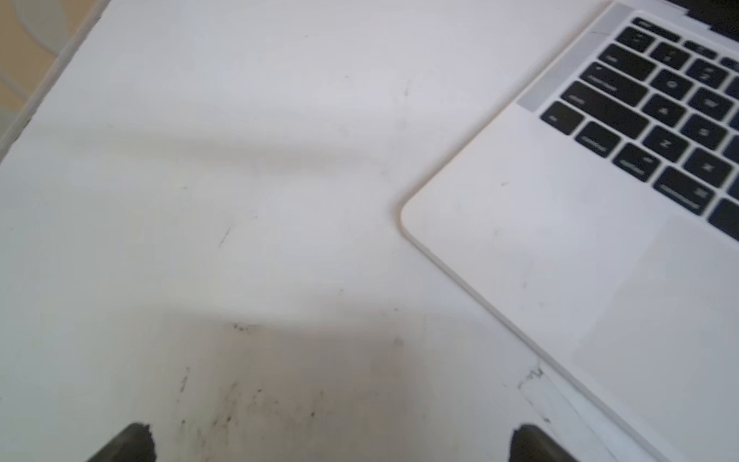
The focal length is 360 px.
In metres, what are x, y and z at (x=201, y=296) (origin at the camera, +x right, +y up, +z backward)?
(-0.076, -0.028, -0.156)

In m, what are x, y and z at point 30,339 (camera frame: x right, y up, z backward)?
(-0.153, -0.045, -0.148)

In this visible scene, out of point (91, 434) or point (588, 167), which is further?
point (588, 167)

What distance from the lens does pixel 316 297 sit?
0.515 ft

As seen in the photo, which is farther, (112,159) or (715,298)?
(112,159)

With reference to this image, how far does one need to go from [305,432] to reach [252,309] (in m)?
0.05

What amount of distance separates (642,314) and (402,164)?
115 millimetres

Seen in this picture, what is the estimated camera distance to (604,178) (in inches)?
7.12

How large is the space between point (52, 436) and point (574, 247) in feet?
0.74

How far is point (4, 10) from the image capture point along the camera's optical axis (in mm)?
228

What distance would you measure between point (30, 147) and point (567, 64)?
0.32 m

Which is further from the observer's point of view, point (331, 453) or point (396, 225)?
point (396, 225)

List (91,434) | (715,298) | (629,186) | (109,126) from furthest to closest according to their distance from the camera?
(109,126)
(629,186)
(715,298)
(91,434)

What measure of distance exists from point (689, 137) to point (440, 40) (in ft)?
0.44

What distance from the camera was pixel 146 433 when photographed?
8.5 centimetres

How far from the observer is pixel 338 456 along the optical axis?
131 millimetres

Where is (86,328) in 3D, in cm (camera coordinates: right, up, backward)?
(-12.6, -4.1, -15.0)

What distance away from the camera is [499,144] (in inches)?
7.50

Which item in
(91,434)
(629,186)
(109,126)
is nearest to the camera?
(91,434)

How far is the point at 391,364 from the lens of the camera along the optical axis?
14.6cm

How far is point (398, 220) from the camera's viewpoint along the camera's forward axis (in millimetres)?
174

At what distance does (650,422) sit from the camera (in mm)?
137
